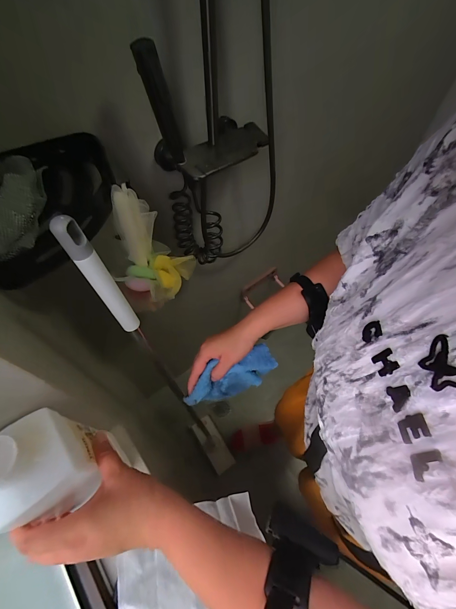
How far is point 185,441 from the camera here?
120.9 cm

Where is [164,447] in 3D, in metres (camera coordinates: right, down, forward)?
(-0.276, 0.625, 1.165)

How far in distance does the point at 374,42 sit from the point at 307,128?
0.269 meters

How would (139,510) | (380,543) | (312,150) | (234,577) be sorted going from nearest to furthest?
(380,543), (234,577), (139,510), (312,150)

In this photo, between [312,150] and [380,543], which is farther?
[312,150]

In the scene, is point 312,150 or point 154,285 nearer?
point 154,285

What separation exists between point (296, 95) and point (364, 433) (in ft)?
2.392

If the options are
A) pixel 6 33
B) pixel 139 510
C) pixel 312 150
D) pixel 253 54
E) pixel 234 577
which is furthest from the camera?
pixel 312 150

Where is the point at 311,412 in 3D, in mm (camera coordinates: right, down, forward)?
(129, 166, 410)

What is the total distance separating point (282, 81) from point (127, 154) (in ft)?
1.179

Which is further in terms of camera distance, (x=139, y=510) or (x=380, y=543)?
(x=139, y=510)

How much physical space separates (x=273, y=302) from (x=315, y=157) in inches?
25.42

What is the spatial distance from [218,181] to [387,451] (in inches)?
24.78

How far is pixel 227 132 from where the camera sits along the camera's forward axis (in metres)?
0.591

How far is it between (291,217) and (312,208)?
0.328ft

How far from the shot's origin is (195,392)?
458 millimetres

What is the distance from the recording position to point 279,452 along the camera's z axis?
4.029ft

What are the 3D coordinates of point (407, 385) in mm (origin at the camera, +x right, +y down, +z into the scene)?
(134, 60, 199)

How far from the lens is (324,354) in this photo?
0.290 m

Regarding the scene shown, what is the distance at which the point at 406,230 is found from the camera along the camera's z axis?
24.4 cm

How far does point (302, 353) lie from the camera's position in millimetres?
1482

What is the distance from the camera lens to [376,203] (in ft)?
1.128

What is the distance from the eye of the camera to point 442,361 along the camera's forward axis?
0.592ft
